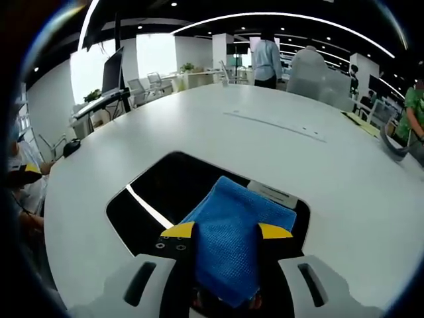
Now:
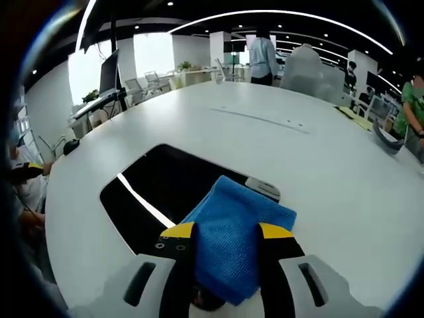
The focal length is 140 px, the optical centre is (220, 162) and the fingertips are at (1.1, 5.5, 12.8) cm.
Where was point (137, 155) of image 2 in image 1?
[140, 158]
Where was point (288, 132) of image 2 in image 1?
[296, 138]
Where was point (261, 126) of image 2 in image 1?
[268, 130]
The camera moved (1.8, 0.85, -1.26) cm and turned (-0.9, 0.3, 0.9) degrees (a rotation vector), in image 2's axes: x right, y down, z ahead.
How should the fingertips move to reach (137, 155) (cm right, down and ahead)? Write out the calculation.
In image 1: (140, 158)
Lens distortion: too large to triangulate
Estimated depth ≈ 24.2 cm
Right of the camera ≈ -16.5 cm
Down from the camera ≈ -1.4 cm
From the fingertips = (right, down, depth) - fingertips = (-16.5, -1.4, 24.2) - (1.1, 5.5, 12.8) = (-17.6, -6.9, 11.4) cm
Would the fingertips close on that exact spot? no
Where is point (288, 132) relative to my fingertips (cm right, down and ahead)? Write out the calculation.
In image 1: (296, 138)
Lens distortion: too large to triangulate
Estimated depth ≈ 28.4 cm
Right of the camera ≈ 15.3 cm
Down from the camera ≈ -6.6 cm
From the fingertips = (right, down, depth) - fingertips = (15.3, -6.6, 28.4) - (1.1, 5.5, 12.8) = (14.2, -12.1, 15.6) cm
Would the fingertips close on that exact spot? no
